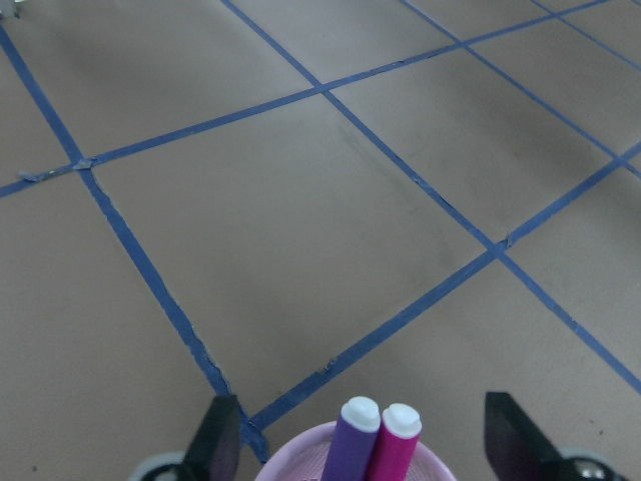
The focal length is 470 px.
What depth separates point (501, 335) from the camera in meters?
0.34

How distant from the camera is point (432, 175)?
43.3 centimetres

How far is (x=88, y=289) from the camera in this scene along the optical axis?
30.2 cm

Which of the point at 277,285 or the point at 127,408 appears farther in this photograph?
the point at 277,285

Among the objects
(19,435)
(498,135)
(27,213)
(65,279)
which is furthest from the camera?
(498,135)

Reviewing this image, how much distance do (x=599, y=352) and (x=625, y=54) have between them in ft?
1.70

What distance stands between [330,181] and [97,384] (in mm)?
231

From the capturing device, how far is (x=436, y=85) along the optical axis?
1.715 ft

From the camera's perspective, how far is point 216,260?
0.33 m

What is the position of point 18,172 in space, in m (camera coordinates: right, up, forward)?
(-0.229, 0.051, 0.345)

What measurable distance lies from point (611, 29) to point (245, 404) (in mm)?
768

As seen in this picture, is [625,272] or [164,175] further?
[625,272]

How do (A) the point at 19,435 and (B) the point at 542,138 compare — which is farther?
(B) the point at 542,138

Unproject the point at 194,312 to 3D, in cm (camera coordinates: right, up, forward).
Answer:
(-8.7, -4.6, 30.7)

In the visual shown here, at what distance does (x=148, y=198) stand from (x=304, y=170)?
0.425 ft

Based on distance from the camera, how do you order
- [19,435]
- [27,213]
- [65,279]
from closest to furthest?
1. [19,435]
2. [65,279]
3. [27,213]

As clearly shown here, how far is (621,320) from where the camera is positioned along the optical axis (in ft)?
1.23

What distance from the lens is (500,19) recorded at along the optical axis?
65.1 cm

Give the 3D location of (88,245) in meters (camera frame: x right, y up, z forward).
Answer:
(-0.165, -0.002, 0.322)

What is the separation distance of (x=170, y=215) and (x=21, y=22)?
0.28m

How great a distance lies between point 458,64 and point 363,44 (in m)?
0.12

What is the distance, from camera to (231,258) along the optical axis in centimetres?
33.7

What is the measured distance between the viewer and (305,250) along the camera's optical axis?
35.4 cm
